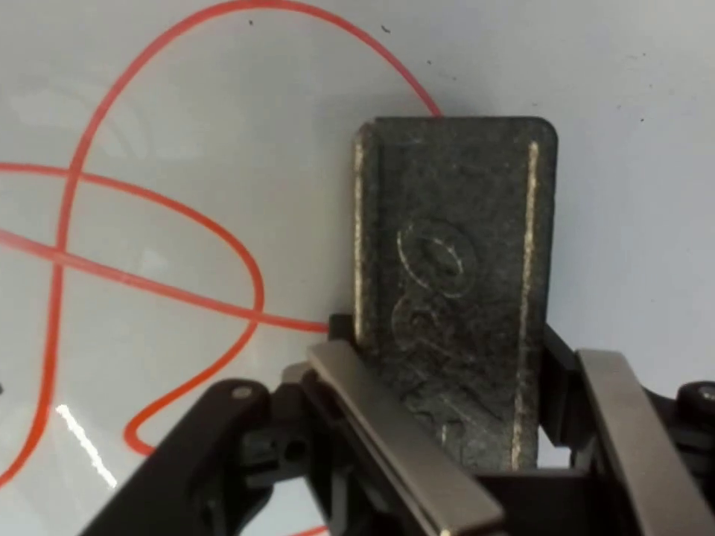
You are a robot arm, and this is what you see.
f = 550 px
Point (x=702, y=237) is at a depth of 21.9 cm.
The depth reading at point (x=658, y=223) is 21.0 cm.
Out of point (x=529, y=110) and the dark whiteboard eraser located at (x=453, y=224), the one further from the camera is point (x=529, y=110).
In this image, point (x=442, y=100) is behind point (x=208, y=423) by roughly 7.2 cm.
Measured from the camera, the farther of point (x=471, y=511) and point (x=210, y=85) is point (x=210, y=85).
